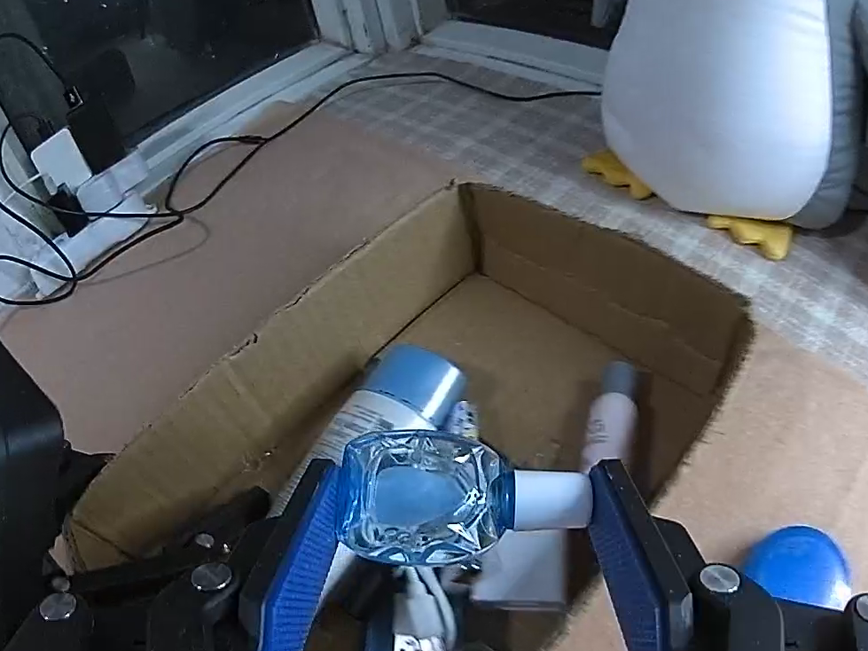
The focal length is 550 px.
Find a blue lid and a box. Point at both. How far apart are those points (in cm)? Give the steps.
Blue lid: pixel (414, 376), depth ≈ 23.3 cm
Box: pixel (532, 295), depth ≈ 28.8 cm
Difference in the image plane ≈ 6.9 cm
Depth difference = 28.8 − 23.3 = 5.5 cm
Straight-line distance = √(difference in the image plane² + depth difference²) = √(6.9² + 5.5²) = 8.8 cm
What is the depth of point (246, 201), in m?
0.414
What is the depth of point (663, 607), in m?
0.069
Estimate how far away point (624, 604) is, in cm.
8.2
